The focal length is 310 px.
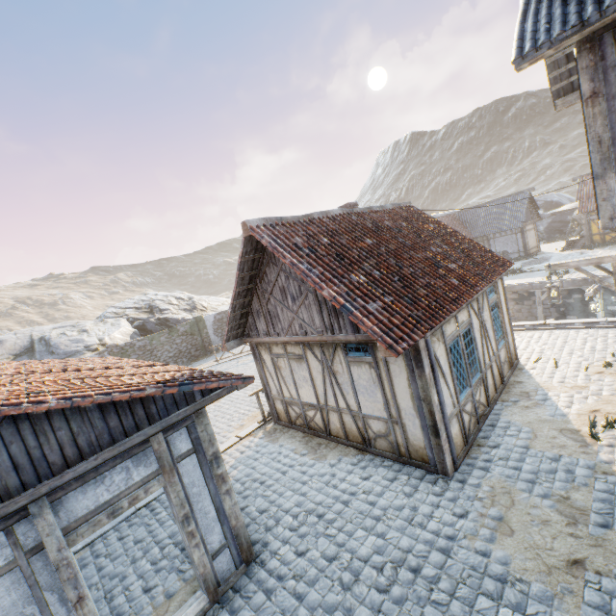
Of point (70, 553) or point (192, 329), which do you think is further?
point (192, 329)

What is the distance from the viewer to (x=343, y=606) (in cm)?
438

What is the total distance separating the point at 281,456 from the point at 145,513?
3.51 metres

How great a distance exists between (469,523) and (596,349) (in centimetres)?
775

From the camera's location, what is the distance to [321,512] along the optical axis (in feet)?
20.1

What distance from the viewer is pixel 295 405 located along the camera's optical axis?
9148 mm

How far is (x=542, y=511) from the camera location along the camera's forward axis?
4.93m

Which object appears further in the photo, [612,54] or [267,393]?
[267,393]

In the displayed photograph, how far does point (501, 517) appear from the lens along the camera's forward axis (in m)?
5.02

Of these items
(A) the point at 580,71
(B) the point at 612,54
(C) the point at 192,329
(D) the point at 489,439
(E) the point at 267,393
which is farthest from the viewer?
(C) the point at 192,329

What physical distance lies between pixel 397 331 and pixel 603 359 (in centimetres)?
761

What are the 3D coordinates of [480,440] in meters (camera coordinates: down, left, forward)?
(2.96, -3.86, 6.89)

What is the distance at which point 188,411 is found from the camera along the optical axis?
482cm

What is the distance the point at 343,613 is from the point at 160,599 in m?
3.23

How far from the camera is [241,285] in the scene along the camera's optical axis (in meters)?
8.00

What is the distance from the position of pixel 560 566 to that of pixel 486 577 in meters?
0.97

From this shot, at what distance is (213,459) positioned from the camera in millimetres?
5148

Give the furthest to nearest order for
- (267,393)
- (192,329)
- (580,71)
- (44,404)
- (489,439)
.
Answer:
1. (192,329)
2. (267,393)
3. (489,439)
4. (580,71)
5. (44,404)

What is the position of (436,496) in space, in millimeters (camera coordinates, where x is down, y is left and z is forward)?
(3520, -2404, 5762)

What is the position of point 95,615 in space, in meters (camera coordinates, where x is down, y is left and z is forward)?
(3.88, 2.68, 3.89)

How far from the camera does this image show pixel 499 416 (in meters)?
7.53

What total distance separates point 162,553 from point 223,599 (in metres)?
2.03
